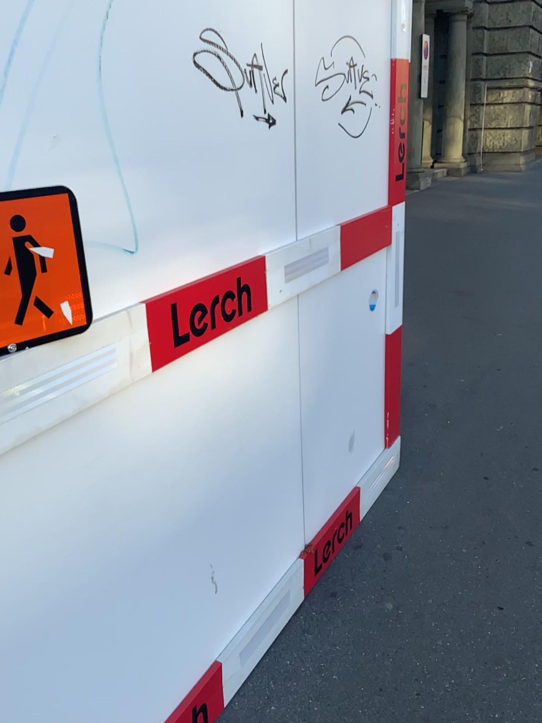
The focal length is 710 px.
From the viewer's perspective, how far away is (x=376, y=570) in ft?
7.90

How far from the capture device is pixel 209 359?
1.69m

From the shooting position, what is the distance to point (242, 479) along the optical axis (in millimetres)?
1915

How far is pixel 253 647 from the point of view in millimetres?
2031

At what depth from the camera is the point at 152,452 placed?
5.02 ft

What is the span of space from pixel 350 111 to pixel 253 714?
173 cm

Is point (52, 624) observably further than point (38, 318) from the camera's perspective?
Yes

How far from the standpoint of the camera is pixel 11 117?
3.54 feet

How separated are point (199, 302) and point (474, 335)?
3.39m

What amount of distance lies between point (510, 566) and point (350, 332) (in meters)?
0.94

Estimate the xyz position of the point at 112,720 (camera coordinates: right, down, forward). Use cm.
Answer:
(-33, 75, 150)

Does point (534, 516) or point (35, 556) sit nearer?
point (35, 556)

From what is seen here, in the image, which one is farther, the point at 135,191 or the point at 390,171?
the point at 390,171

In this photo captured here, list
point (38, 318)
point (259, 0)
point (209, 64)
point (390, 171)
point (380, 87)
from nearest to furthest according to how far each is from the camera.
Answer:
point (38, 318)
point (209, 64)
point (259, 0)
point (380, 87)
point (390, 171)

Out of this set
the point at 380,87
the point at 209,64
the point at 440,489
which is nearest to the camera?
the point at 209,64

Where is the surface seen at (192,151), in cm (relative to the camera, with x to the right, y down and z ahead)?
(-17, -45, 152)

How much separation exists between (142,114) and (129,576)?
0.94 meters

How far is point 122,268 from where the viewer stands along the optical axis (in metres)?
1.33

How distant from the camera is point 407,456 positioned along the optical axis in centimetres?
317

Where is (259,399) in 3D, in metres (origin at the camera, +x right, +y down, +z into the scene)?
(-0.03, 0.10, 1.94)

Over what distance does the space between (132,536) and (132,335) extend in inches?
17.0

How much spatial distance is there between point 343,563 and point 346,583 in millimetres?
109

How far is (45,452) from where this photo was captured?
1.23 m
